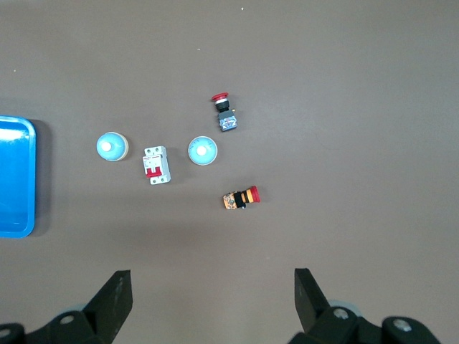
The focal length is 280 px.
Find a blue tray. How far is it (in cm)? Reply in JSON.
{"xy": [18, 137], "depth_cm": 61.0}
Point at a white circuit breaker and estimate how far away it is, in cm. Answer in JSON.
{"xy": [155, 164], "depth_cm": 55.9}
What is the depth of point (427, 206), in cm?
63.8
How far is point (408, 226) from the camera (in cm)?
64.2
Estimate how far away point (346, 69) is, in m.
0.612
